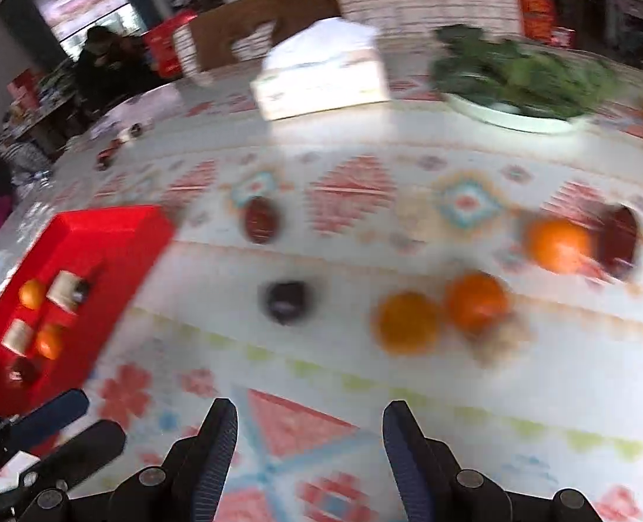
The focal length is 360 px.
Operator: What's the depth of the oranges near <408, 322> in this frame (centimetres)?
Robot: 16.3 cm.
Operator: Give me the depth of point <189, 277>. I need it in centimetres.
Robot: 27.1 cm.
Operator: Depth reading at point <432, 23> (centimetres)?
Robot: 67.9 cm.
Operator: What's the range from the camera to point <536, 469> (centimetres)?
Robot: 12.4 cm.
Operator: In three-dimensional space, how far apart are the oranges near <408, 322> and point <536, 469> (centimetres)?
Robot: 9.7 cm.
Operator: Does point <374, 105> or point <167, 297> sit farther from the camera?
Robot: Point <374, 105>.
